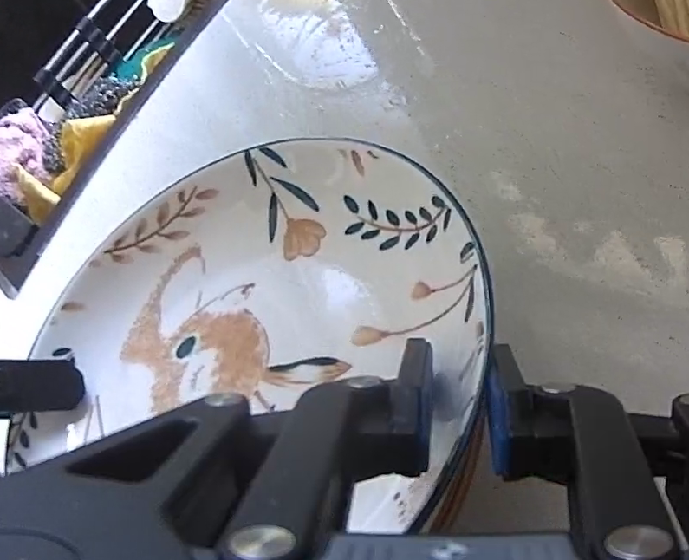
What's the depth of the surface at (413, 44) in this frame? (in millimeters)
321
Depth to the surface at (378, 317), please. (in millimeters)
191
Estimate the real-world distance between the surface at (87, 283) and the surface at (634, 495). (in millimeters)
209
